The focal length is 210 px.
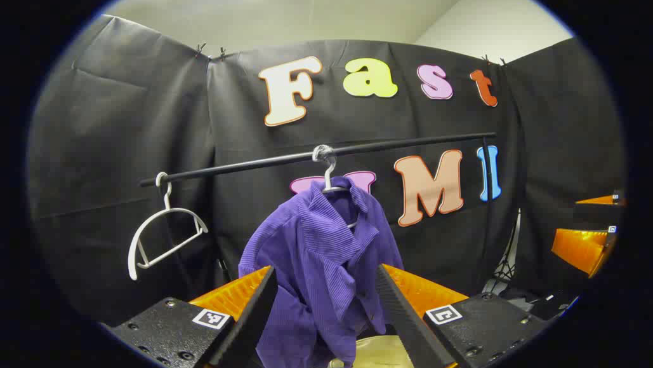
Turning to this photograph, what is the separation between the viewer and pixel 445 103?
2.346ft

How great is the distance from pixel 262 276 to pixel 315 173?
0.583 m

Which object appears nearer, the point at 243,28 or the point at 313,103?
the point at 313,103

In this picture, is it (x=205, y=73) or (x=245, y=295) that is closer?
(x=245, y=295)

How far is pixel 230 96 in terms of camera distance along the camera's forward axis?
0.703 meters

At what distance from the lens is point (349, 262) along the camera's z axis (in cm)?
26.8

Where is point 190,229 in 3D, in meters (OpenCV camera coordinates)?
(-0.447, 0.175, 0.545)

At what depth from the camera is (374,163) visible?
0.687 metres

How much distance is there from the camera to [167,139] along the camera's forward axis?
47.3 cm

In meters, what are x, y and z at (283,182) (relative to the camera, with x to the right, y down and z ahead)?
(-0.151, -0.007, 0.698)

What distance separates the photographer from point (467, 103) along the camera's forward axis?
720 millimetres

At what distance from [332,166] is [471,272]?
2.894 feet

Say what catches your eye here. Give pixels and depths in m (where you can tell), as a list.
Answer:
- pale laundry hamper (377, 363)
- purple shirt (324, 268): 0.260 m
- empty white hanger (162, 232)
- black rail (318, 156): 0.348 m

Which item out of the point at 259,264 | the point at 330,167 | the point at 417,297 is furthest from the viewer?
the point at 330,167

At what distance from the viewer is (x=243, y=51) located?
718 millimetres

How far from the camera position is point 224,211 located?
0.690m

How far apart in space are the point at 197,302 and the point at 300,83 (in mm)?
810

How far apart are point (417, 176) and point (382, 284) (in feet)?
2.079
